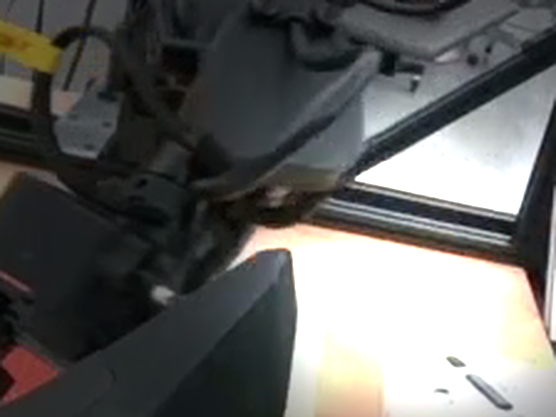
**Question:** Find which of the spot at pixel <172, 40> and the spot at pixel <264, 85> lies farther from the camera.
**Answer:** The spot at pixel <172, 40>

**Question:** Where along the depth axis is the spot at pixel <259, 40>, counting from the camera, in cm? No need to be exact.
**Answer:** 30 cm

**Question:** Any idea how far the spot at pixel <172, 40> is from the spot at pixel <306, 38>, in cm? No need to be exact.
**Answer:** 7 cm

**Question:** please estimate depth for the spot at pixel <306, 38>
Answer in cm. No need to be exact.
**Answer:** 30 cm

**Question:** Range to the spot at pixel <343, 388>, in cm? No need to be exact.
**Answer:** 54 cm

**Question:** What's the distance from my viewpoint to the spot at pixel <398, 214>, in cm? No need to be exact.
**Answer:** 74 cm

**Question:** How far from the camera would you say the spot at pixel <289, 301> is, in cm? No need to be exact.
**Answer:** 11 cm

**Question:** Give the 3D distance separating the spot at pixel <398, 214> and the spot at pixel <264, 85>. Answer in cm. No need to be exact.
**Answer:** 47 cm

